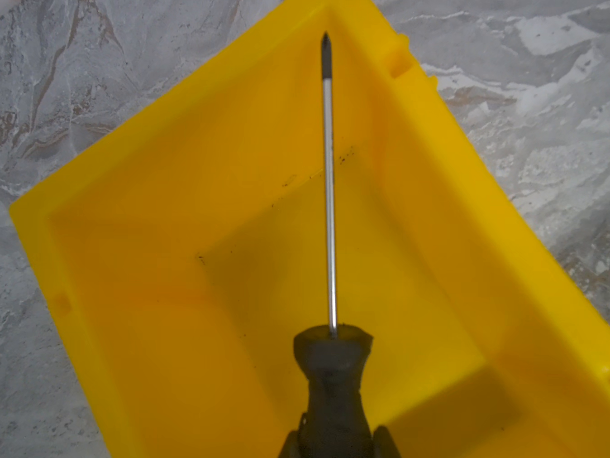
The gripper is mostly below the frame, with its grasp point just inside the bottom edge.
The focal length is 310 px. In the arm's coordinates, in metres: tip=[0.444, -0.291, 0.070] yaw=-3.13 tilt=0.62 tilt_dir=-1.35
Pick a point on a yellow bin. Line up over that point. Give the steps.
Yellow bin: pixel (171, 233)
Going straight down, the gripper lands at: (334, 448)
Offset right in the image ≈ -0.074 m
Offset up in the image ≈ 0.071 m
Image right, in the arm's axes = (cos(yaw), sin(yaw)) = (cos(-3.13), sin(-3.13)) = (-1.000, -0.012)
Image up, in the arm's axes = (-sin(yaw), cos(yaw)) = (0.012, -1.000)
Move = offset right × image right + offset up × image up = -0.074 × (-1.000, -0.012) + 0.071 × (0.012, -1.000) = (0.075, -0.070) m
New position = tip + move = (0.444, -0.291) + (0.075, -0.070) = (0.519, -0.361) m
Distance to move = √(0.075² + (-0.070)²) = 0.103 m
Already lined up (within 0.02 m)? 0.103 ≥ 0.02, so no
